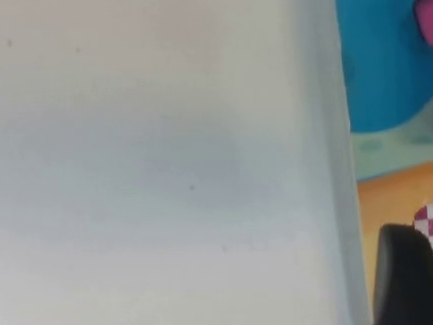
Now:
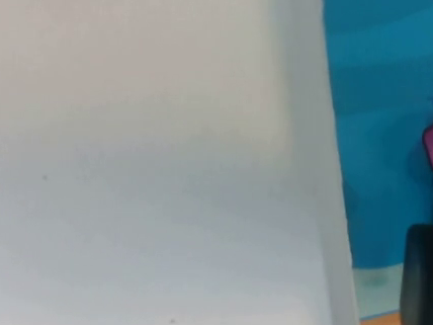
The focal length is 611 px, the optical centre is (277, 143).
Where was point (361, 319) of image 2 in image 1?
[359, 182]
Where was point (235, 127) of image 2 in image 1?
[249, 6]
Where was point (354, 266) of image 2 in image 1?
[352, 130]
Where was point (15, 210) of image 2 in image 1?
[58, 83]
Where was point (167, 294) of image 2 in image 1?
[190, 161]
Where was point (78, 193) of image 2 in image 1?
[112, 68]
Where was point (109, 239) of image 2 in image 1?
[140, 110]
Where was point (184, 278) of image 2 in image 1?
[205, 147]
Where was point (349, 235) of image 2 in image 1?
[350, 101]
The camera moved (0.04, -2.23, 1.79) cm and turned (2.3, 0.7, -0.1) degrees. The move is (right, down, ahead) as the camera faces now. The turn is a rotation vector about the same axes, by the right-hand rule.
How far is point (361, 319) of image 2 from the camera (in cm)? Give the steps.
Same point in image 1: (359, 182)
Lens distortion: small
Without the rotation = (359, 182) rotated by (-2.3, -0.7, 0.1) degrees = (352, 207)
Disparity in y = 207 - 319 = -112 px
Pixels from centre = 207 - 143 = 64 px
Depth = (focal length * move down - pixels from centre * move ahead) / disparity = (611 * (-2.23) - 64 * 1.79) / (-112) = (-1362.53 - 114.56) / (-112) = -1477.09 / (-112) = 13.2 cm
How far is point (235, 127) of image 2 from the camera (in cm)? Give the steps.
Same point in image 1: (249, 6)
Lens distortion: small
Without the rotation = (249, 6) rotated by (-2.3, -0.7, 0.1) degrees = (242, 31)
Disparity in y = 31 - 127 = -96 px
Pixels from centre = 31 - 143 = -112 px
Depth = (focal length * move down - pixels from centre * move ahead) / disparity = (611 * (-2.23) - (-112) * 1.79) / (-96) = (-1362.53 - (-200.48)) / (-96) = -1162.05 / (-96) = 12.1 cm
